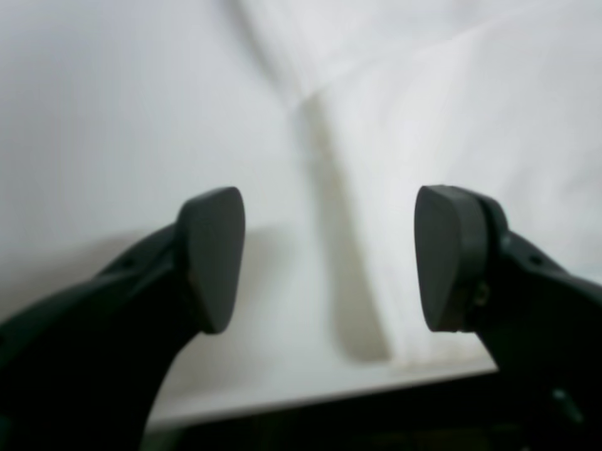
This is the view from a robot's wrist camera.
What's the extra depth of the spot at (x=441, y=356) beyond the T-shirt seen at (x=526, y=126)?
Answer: about 0.033 meters
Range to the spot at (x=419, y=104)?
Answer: about 0.157 meters
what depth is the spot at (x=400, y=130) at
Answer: about 0.162 meters
